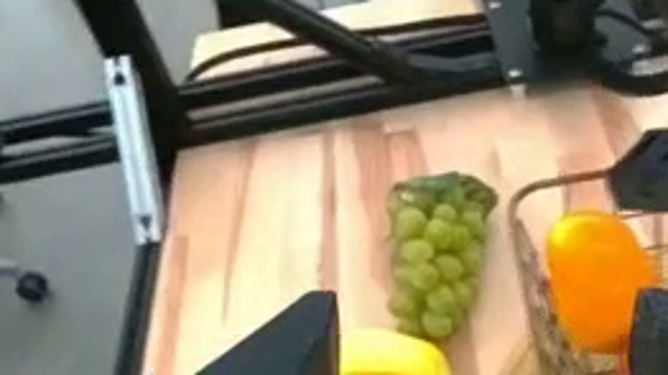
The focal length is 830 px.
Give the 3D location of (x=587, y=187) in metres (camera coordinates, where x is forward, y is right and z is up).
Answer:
(0.631, 0.198, 0.000)

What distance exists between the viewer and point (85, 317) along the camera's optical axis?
1754 millimetres

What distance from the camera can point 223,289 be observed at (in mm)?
654

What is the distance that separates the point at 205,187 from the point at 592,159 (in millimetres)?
340

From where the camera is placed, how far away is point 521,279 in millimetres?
569

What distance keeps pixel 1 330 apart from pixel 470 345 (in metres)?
1.469

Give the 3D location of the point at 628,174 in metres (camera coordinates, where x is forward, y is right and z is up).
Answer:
(0.358, 0.131, 0.006)

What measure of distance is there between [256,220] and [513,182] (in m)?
0.217

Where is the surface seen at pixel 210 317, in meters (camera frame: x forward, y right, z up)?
(0.635, -0.091, -0.098)

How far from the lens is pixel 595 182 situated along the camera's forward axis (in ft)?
2.079

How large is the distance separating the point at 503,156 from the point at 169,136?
0.316 m

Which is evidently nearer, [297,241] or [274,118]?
[297,241]

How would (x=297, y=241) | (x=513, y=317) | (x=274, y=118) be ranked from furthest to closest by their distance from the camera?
1. (x=274, y=118)
2. (x=297, y=241)
3. (x=513, y=317)

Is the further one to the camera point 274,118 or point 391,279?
point 274,118

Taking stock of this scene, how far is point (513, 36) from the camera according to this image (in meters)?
0.759

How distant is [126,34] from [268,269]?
241 mm

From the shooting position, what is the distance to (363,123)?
0.767 metres

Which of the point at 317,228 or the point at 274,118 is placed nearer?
the point at 317,228

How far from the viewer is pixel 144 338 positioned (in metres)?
0.637

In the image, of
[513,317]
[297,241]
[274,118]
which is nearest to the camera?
[513,317]

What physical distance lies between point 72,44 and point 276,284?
200.7cm

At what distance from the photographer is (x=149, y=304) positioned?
662 millimetres

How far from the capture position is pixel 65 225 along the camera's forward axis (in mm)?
1986
